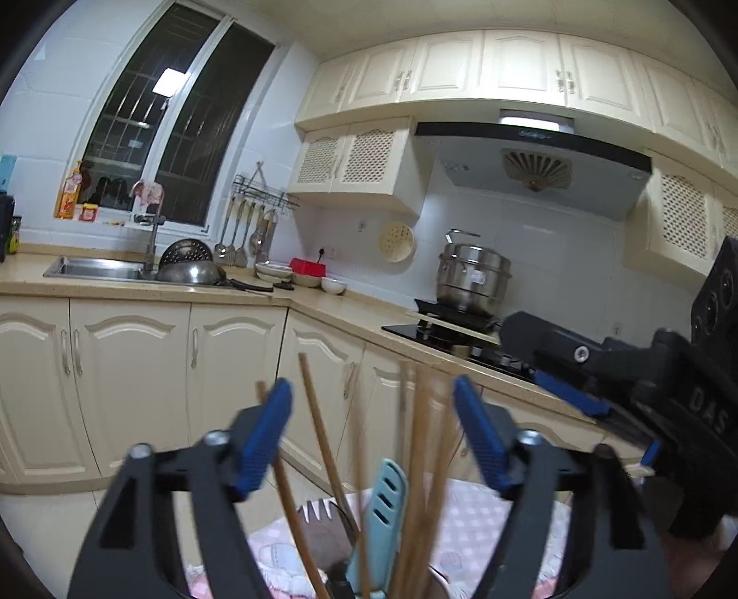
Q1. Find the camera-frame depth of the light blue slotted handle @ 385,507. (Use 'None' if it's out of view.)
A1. 13.0 centimeters.

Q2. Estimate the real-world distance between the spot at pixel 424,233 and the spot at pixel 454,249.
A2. 48.9 centimeters.

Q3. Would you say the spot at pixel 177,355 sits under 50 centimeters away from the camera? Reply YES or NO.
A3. NO.

